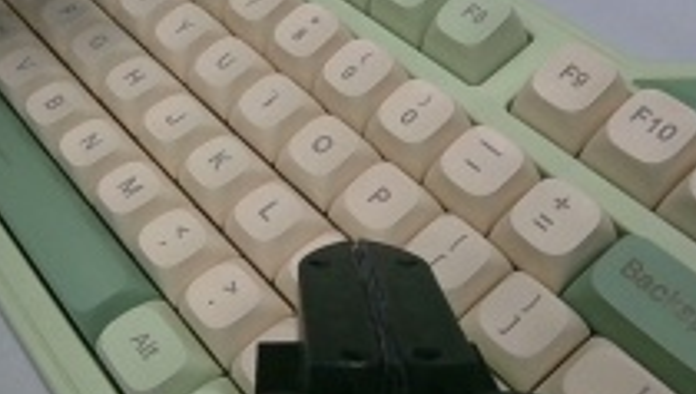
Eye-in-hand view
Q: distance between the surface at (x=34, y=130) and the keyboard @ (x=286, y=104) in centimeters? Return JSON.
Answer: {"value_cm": 6.6}
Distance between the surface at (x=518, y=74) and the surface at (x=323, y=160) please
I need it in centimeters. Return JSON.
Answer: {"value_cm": 4.9}
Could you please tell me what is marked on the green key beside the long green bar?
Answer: The word "Alt"
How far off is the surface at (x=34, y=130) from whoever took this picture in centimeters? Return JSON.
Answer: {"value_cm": 17.8}
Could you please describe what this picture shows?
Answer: A black gripper is positioned over a keyboard with cream and green keys, seen up close at an angle.
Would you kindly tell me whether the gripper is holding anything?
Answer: The gripper doesn't appear to be holding anything, though its closed tip is over the keys and may be touching one.
